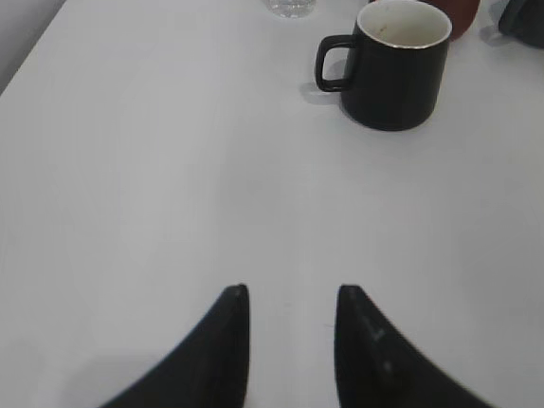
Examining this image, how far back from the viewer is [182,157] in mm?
408

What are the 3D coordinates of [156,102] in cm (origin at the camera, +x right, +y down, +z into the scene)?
(-11.3, -9.9, 45.8)

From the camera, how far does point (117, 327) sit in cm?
30.5

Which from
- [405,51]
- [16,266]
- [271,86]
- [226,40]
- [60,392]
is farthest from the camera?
[226,40]

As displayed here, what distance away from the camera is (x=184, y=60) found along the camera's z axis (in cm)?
50.7

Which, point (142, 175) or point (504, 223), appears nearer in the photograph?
point (504, 223)

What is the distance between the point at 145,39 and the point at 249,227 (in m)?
0.299

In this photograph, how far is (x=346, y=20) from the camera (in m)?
0.565

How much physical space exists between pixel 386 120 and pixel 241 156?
13.5cm

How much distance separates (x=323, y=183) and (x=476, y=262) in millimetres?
130

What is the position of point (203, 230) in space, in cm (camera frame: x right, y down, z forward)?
(-5.2, 2.0, 35.5)

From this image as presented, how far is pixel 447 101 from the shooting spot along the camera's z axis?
1.501ft

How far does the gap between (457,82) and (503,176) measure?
0.137m

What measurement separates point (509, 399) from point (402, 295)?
0.276 feet

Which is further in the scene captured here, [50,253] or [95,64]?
[95,64]

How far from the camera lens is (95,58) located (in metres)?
0.509

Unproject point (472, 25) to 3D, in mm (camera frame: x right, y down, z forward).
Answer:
(238, -213, 550)

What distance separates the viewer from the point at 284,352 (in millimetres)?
293

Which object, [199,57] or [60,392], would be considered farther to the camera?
[199,57]

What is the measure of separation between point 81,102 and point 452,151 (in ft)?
1.157

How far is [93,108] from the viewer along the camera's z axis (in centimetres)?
45.1

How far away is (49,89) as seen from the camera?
1.543 feet

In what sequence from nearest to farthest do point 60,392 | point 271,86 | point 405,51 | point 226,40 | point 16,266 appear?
point 60,392 → point 16,266 → point 405,51 → point 271,86 → point 226,40
